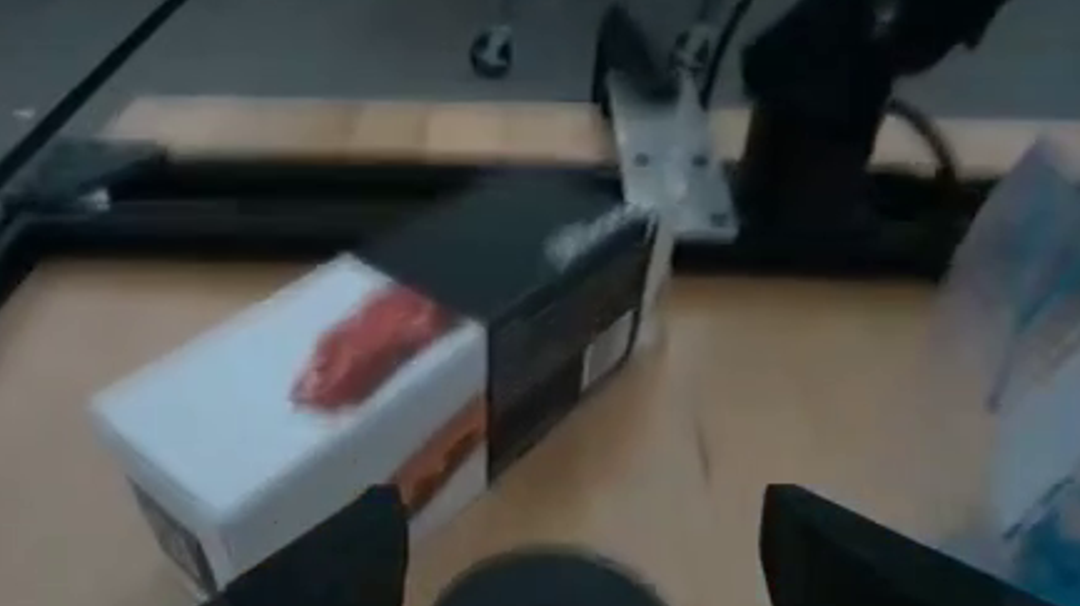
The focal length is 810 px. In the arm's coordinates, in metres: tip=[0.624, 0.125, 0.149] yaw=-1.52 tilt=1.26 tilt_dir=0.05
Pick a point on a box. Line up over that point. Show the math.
Box: pixel (392, 375)
Where the gripper would land: below the picture
Gap right in the picture ≈ -0.046 m
Gap up in the picture ≈ 0.099 m
Picture right, in the arm's axes = (cos(yaw), sin(yaw)) = (cos(-1.52), sin(-1.52)) = (0.051, -0.999)
Picture up, in the arm's axes = (-sin(yaw), cos(yaw)) = (0.999, 0.051)
Move = gap right * picture right + gap up * picture up = -0.046 * (0.051, -0.999) + 0.099 * (0.999, 0.051) = (0.097, 0.051) m
Goal = tip + move = (0.624, 0.125) + (0.097, 0.051) = (0.721, 0.176) m
Distance to move = sqrt(0.097^2 + 0.051^2) = 0.110 m
Already lined up (within 0.02 m)? 0.110 >= 0.02, so no
